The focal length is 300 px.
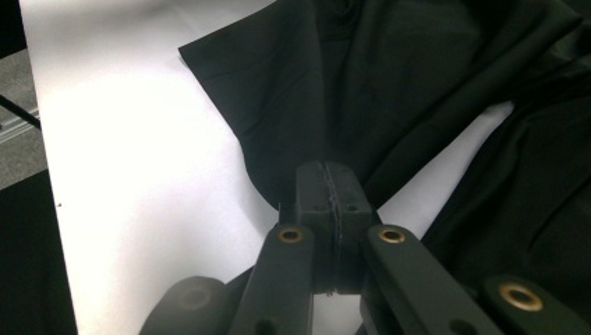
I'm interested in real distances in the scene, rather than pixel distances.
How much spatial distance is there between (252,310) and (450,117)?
0.507ft

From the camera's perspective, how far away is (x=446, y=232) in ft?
0.436

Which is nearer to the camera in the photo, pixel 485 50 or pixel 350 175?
pixel 350 175

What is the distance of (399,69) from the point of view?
0.184m

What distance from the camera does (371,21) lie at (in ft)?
0.675

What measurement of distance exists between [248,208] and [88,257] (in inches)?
3.10

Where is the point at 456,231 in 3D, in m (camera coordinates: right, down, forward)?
(0.071, 0.028, 0.132)

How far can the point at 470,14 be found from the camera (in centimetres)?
20.5

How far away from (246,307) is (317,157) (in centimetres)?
11.3

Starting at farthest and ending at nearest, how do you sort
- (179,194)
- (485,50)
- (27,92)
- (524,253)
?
(27,92) → (485,50) → (179,194) → (524,253)

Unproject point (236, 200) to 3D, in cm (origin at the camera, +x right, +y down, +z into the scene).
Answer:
(-2.9, 1.7, 15.1)

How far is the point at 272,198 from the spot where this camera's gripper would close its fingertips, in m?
0.039

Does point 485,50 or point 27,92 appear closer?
point 485,50

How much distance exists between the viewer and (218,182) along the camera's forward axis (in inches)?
6.17

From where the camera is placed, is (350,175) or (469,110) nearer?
(350,175)

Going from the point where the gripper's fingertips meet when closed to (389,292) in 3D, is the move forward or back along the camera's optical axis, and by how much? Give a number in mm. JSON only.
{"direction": "back", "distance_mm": 55}

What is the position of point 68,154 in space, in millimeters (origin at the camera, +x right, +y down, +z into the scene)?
(-130, -7, 174)

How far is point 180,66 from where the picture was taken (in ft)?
0.665

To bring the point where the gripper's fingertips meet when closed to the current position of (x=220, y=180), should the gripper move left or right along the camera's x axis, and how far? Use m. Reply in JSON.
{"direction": "left", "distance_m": 0.047}

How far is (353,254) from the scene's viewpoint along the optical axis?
0.078m

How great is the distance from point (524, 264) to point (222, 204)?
0.134 meters

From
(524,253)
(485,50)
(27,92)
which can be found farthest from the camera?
(27,92)

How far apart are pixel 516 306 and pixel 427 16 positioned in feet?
0.683

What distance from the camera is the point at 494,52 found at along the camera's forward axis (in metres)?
0.182

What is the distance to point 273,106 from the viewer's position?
0.178 meters

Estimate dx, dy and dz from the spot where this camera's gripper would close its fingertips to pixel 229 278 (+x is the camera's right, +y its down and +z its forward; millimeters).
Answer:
(-38, 43, 21)

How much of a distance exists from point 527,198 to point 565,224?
16mm
